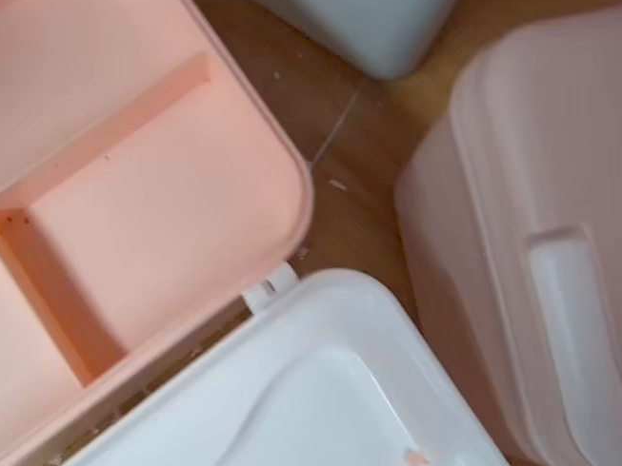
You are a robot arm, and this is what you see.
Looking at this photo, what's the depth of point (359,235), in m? I'd say 0.373 m.
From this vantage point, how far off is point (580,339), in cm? 21.4 cm, roughly.
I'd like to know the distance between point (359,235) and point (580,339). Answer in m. Best guess: 0.173 m.
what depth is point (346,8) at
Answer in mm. Close to 344 mm.
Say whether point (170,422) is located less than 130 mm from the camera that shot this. no
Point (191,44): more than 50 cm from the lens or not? no
